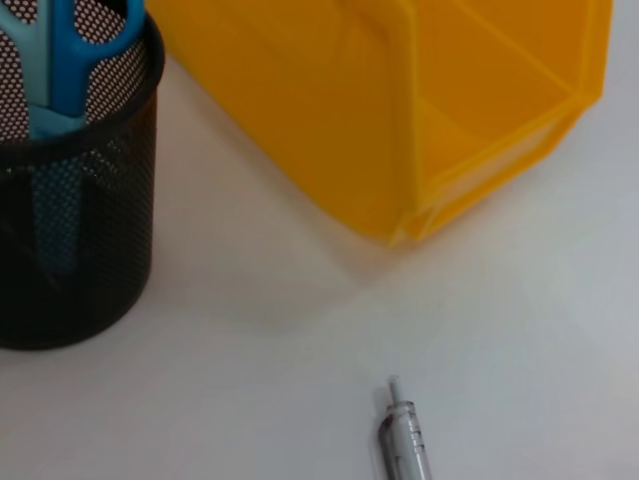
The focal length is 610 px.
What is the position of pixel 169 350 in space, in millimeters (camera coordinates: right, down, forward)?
(-54, 41, 231)

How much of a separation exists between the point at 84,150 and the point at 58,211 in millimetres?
25

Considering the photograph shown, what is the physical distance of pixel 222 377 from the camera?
229 mm

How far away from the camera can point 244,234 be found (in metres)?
0.27

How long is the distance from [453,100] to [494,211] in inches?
2.68

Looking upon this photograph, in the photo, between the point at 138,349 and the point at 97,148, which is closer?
the point at 97,148

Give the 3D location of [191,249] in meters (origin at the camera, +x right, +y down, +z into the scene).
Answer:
(-0.052, 0.003, 0.260)

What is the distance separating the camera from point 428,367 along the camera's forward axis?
0.825 feet

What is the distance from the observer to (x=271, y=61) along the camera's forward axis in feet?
0.84

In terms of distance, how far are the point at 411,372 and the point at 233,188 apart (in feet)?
0.38

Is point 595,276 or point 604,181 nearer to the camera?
point 595,276

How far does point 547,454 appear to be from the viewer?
24.0 cm

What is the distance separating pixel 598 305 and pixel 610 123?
0.15 meters

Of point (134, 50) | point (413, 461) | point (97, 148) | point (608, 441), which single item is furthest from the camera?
point (608, 441)

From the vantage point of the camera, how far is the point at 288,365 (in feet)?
0.78

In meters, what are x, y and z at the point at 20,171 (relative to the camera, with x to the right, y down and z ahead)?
(-0.071, -0.017, 0.150)

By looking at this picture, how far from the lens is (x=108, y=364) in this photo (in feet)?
0.73

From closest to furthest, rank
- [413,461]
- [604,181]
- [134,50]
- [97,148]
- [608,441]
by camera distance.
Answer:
[97,148]
[134,50]
[413,461]
[608,441]
[604,181]

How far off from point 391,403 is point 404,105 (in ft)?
0.37

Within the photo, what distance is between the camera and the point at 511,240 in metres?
0.31

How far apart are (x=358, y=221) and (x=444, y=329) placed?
6.0 cm

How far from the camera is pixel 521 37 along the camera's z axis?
29.9 cm

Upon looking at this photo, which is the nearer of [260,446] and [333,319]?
[260,446]
